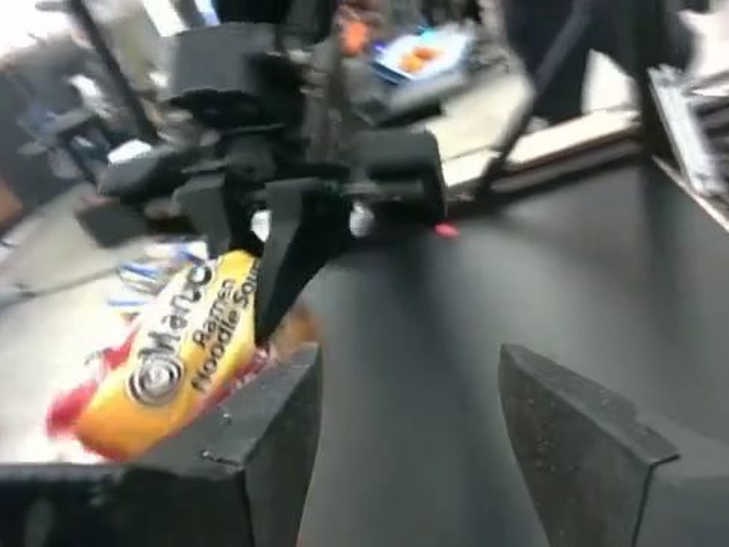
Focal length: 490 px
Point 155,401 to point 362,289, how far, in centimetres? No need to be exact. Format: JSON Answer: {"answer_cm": 42}
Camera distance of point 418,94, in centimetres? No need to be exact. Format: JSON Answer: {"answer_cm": 97}
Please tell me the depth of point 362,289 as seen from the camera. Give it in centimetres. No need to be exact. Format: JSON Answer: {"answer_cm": 62}
